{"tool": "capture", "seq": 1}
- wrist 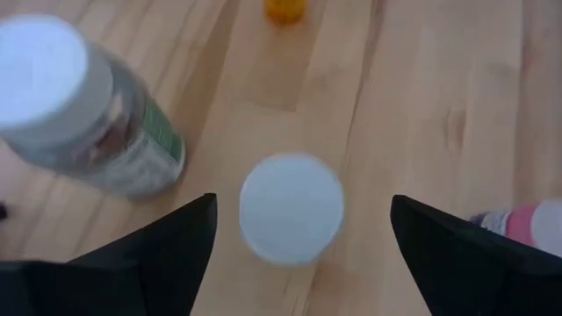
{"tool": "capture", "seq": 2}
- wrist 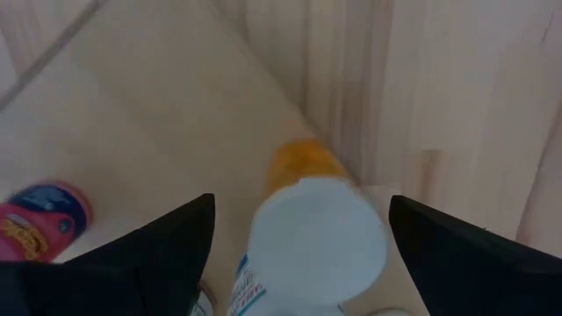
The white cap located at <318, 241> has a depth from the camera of 0.088 m.
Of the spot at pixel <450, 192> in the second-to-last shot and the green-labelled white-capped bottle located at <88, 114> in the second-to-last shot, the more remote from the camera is the spot at pixel <450, 192> in the second-to-last shot.
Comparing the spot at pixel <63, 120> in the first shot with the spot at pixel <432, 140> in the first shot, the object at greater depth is the spot at pixel <432, 140> in the first shot.
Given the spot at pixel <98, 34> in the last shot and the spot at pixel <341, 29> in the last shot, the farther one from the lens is the spot at pixel <341, 29> in the last shot.
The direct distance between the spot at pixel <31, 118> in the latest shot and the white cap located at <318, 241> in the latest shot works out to 0.158 m.
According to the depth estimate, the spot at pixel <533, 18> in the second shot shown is 0.167 m from the camera.
